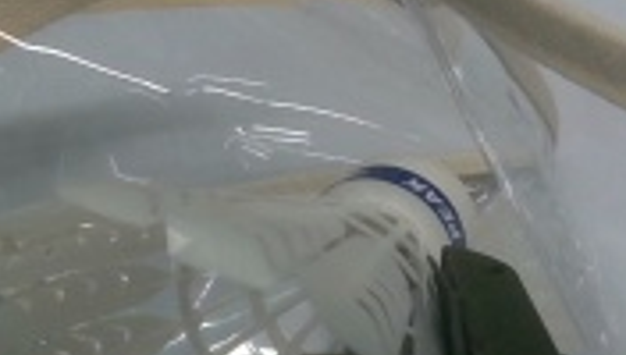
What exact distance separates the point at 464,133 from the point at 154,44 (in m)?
0.127

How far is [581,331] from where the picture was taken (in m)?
0.285

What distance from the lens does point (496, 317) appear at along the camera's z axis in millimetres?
90

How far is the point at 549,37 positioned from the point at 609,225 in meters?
0.211

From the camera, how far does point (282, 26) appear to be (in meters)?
0.324

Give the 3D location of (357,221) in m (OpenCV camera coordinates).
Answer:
(0.008, 0.008, 0.141)

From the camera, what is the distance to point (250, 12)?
1.068 ft

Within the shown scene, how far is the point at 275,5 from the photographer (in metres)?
0.329

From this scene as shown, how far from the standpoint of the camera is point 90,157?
287mm

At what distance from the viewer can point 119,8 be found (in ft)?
1.041

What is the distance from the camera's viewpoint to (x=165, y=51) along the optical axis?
31.1 cm

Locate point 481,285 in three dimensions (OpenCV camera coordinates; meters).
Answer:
(0.023, 0.015, 0.105)

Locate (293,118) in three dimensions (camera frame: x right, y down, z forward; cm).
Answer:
(-0.7, -2.2, 30.5)

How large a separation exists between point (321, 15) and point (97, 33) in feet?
0.294

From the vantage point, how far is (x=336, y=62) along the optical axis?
1.048 feet
